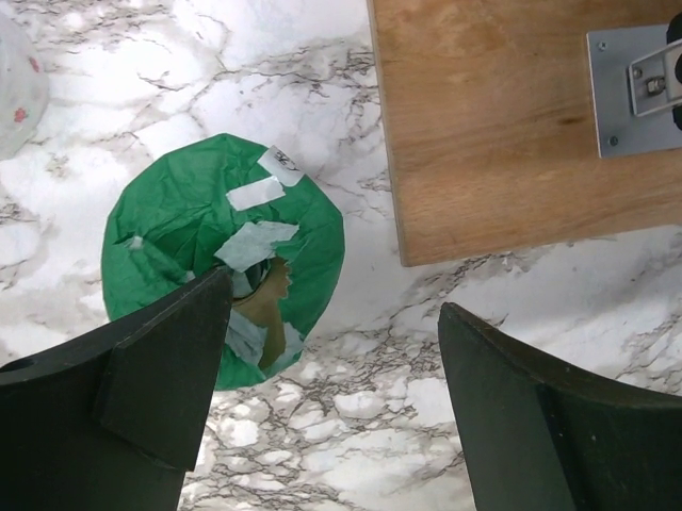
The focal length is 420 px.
1. I'm aiming for the wooden board @ (498, 169): left or right from here?
Right
2. Tell me the along-axis distance from the gripper's tips to the green-wrapped paper towel roll @ (226, 201). Round it.
5 centimetres
3. Forward distance along the gripper's pointing direction, fingertips to the wooden board @ (498, 169)? Round it.
18 centimetres
4. The green-wrapped paper towel roll @ (226, 201), left of the hand or right of it?
Left
